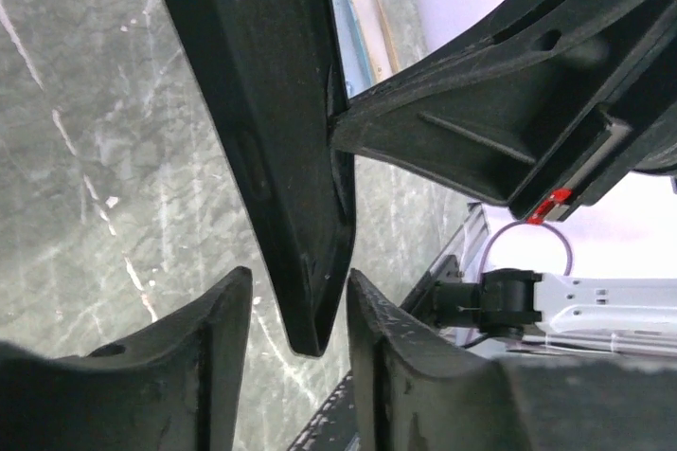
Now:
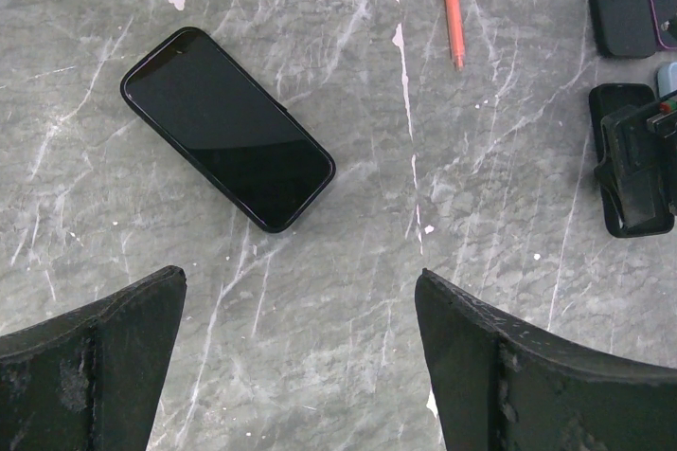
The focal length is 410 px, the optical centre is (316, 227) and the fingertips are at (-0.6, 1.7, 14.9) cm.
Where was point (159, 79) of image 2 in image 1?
out of view
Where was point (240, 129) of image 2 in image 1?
out of view
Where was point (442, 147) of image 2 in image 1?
[93, 91]
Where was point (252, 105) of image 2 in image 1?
out of view
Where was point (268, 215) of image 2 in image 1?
out of view
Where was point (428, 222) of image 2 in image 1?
[108, 193]
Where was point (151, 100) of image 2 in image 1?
out of view
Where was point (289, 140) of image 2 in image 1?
out of view
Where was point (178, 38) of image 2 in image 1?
out of view
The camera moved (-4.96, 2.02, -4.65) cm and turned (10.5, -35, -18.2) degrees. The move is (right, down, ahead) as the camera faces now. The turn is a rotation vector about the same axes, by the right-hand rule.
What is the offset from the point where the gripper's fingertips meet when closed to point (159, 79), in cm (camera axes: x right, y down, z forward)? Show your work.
Match in image 1: out of view, so can't triangulate
Depth by eye ≈ 28.0 cm
Right of the camera = (x − centre x) × depth / focal length = (159 − 316) × 28.0 / 410 = -10.7 cm
Down from the camera = (y − centre y) × depth / focal length = (79 − 227) × 28.0 / 410 = -10.1 cm
From the fingertips = (right, down, depth) − fingertips = (-10.7, -10.1, 28.0) − (-0.6, 1.7, 14.9) = (-10.1, -11.8, 13.1) cm
Between the fingers? no
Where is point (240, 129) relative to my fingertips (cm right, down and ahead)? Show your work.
Match in image 1: out of view, so can't triangulate
Depth by eye ≈ 29.2 cm
Right of the camera = (x − centre x) × depth / focal length = (240 − 316) × 29.2 / 410 = -5.4 cm
Down from the camera = (y − centre y) × depth / focal length = (129 − 227) × 29.2 / 410 = -7.0 cm
From the fingertips = (right, down, depth) − fingertips = (-5.4, -7.0, 29.2) − (-0.6, 1.7, 14.9) = (-4.8, -8.7, 14.3) cm
Between the fingers? no
